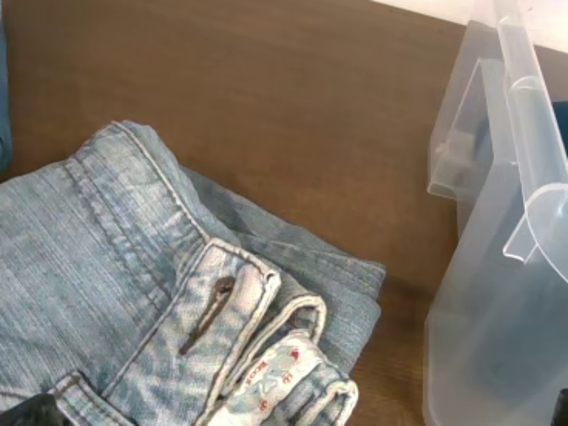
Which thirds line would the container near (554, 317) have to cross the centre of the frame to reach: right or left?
left
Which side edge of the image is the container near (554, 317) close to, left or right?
right
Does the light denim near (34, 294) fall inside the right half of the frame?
no
